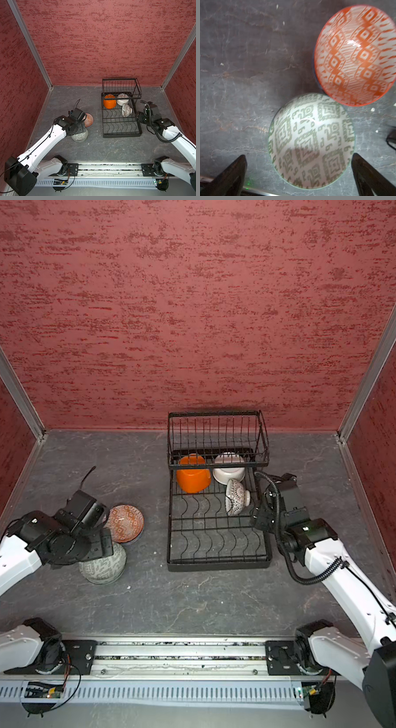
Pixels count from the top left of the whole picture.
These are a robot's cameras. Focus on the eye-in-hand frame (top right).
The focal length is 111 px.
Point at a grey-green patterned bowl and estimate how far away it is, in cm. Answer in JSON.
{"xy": [311, 140], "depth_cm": 17.0}
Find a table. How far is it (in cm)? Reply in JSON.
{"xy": [211, 85], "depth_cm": 21.4}
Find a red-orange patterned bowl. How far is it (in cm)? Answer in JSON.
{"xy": [358, 56], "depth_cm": 18.5}
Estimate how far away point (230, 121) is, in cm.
22.1
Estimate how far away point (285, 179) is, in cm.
13.9
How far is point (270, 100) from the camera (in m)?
0.218
